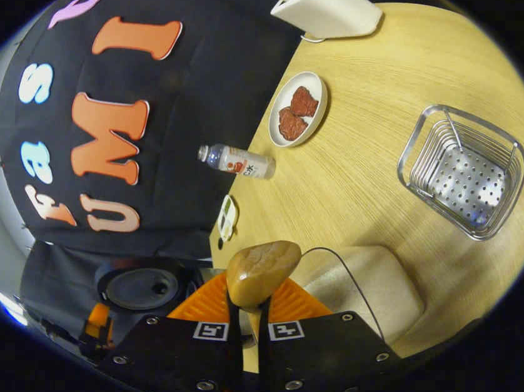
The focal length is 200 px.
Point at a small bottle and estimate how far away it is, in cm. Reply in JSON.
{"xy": [238, 161], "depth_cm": 46.6}
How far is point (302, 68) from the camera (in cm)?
47.9
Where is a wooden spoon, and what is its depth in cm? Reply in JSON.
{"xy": [263, 271], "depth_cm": 8.5}
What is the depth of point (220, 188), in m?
0.861
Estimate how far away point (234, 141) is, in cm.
73.2
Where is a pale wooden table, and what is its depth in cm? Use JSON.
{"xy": [364, 156], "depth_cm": 27.0}
